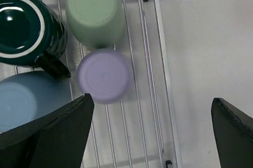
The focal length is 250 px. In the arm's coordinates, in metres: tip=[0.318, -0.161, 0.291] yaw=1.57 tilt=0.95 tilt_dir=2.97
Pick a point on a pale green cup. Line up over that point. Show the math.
Pale green cup: at (94, 13)
Going straight down, the gripper lands at: (128, 93)
Error right in the picture: about -0.039 m
Error up in the picture: about 0.085 m
Picture right, in the arm's axes = (cos(yaw), sin(yaw)) = (cos(1.57), sin(1.57)) = (0.001, 1.000)
Picture up, in the arm's axes = (-sin(yaw), cos(yaw)) = (-1.000, 0.001)
Move = error right * picture right + error up * picture up = -0.039 * (0.001, 1.000) + 0.085 * (-1.000, 0.001) = (-0.085, -0.039) m
Goal = tip + move = (0.318, -0.161) + (-0.085, -0.039) = (0.233, -0.200) m
Distance to move = sqrt((-0.085)^2 + (-0.039)^2) = 0.094 m
Already lined up (within 0.02 m)? 0.094 >= 0.02, so no
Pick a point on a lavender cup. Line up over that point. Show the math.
Lavender cup: at (104, 75)
Going straight down, the gripper lands at: (128, 93)
Error right in the picture: about -0.027 m
Error up in the picture: about 0.020 m
Picture right, in the arm's axes = (cos(yaw), sin(yaw)) = (cos(1.57), sin(1.57)) = (0.001, 1.000)
Picture up, in the arm's axes = (-sin(yaw), cos(yaw)) = (-1.000, 0.001)
Move = error right * picture right + error up * picture up = -0.027 * (0.001, 1.000) + 0.020 * (-1.000, 0.001) = (-0.020, -0.027) m
Goal = tip + move = (0.318, -0.161) + (-0.020, -0.027) = (0.298, -0.188) m
Distance to move = sqrt((-0.020)^2 + (-0.027)^2) = 0.034 m
Already lined up (within 0.02 m)? 0.034 >= 0.02, so no
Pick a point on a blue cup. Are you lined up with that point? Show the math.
Blue cup: at (19, 101)
Going straight down, the gripper lands at: (128, 93)
Error right in the picture: about -0.109 m
Error up in the picture: about -0.008 m
Picture right, in the arm's axes = (cos(yaw), sin(yaw)) = (cos(1.57), sin(1.57)) = (0.001, 1.000)
Picture up, in the arm's axes = (-sin(yaw), cos(yaw)) = (-1.000, 0.001)
Move = error right * picture right + error up * picture up = -0.109 * (0.001, 1.000) + (-0.008) * (-1.000, 0.001) = (0.008, -0.109) m
Goal = tip + move = (0.318, -0.161) + (0.008, -0.109) = (0.326, -0.270) m
Distance to move = sqrt(0.008^2 + (-0.109)^2) = 0.109 m
Lined up (within 0.02 m)? 0.109 >= 0.02, so no
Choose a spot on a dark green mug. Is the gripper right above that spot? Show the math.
Dark green mug: at (10, 29)
Going straight down, the gripper lands at: (128, 93)
Error right in the picture: about -0.127 m
Error up in the picture: about 0.068 m
Picture right, in the arm's axes = (cos(yaw), sin(yaw)) = (cos(1.57), sin(1.57)) = (0.001, 1.000)
Picture up, in the arm's axes = (-sin(yaw), cos(yaw)) = (-1.000, 0.001)
Move = error right * picture right + error up * picture up = -0.127 * (0.001, 1.000) + 0.068 * (-1.000, 0.001) = (-0.068, -0.127) m
Goal = tip + move = (0.318, -0.161) + (-0.068, -0.127) = (0.250, -0.288) m
Distance to move = sqrt((-0.068)^2 + (-0.127)^2) = 0.144 m
Lined up (within 0.02 m)? 0.144 >= 0.02, so no
